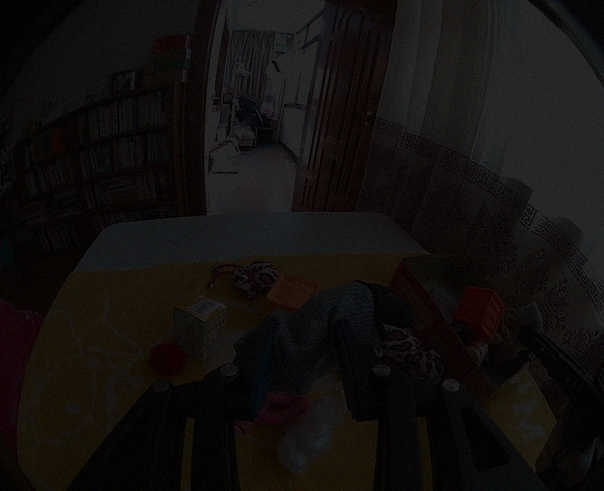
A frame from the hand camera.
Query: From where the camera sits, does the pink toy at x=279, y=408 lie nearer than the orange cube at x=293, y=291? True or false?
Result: true
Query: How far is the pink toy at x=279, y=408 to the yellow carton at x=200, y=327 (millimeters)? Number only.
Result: 111
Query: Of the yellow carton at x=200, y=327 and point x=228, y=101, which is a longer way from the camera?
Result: point x=228, y=101
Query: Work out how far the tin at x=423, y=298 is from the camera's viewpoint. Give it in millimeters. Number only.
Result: 282
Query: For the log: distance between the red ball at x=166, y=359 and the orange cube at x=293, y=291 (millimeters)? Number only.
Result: 163
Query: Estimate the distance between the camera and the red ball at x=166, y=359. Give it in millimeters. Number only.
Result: 194
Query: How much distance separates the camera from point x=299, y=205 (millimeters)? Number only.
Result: 1738
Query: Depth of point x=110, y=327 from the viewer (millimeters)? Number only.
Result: 226
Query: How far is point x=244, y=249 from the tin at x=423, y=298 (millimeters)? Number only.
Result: 313
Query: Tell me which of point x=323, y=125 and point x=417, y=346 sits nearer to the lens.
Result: point x=417, y=346
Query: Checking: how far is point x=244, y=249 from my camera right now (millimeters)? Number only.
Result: 418
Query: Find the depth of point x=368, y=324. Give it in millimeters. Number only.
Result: 126
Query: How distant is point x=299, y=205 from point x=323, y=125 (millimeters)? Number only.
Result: 664
